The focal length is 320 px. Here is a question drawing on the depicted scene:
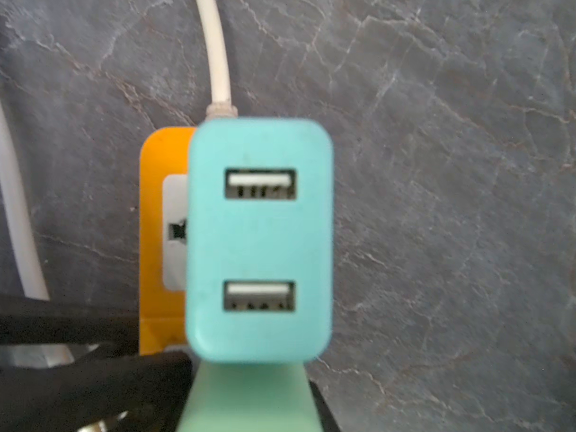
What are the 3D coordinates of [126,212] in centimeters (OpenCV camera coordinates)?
(-6.6, -0.1, 12.3)

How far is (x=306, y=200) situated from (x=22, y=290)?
12.9 cm

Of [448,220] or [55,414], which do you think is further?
[448,220]

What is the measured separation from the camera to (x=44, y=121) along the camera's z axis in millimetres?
119

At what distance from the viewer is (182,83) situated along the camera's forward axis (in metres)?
0.127

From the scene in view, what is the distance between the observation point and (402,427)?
0.454ft

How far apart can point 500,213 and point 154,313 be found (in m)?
0.143

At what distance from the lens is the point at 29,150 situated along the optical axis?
117 millimetres

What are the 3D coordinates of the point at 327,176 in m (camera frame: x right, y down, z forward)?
(0.006, -0.006, 0.057)

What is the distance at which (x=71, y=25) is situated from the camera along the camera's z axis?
0.121 m

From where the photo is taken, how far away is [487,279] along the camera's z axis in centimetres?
14.5

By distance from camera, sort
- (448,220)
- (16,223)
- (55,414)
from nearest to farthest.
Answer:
(55,414) → (16,223) → (448,220)

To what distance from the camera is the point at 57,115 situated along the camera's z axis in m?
0.119

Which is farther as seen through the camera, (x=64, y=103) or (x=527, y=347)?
(x=527, y=347)

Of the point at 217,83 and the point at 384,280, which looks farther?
the point at 384,280

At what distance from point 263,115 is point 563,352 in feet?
0.514

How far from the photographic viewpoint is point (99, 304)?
120 millimetres

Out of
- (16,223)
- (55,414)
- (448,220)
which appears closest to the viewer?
(55,414)

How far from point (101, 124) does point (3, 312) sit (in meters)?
0.076

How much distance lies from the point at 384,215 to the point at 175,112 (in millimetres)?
95

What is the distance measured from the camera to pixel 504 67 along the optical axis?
0.149 meters

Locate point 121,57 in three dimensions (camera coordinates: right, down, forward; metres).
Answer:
(-0.068, -0.061, 0.124)
